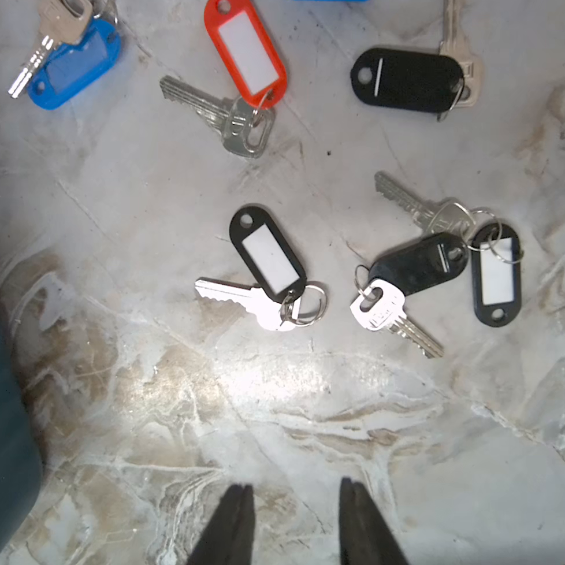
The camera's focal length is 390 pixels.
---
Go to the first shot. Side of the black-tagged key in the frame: right.
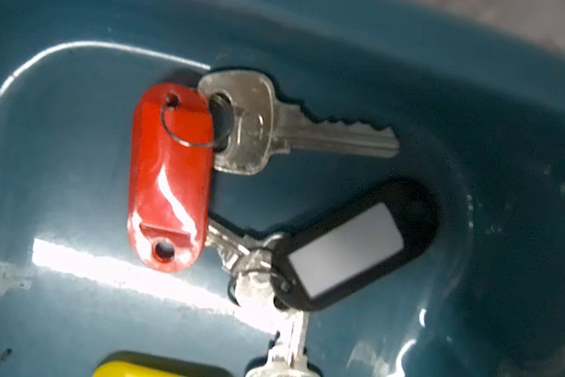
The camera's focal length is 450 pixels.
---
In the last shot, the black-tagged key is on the right.
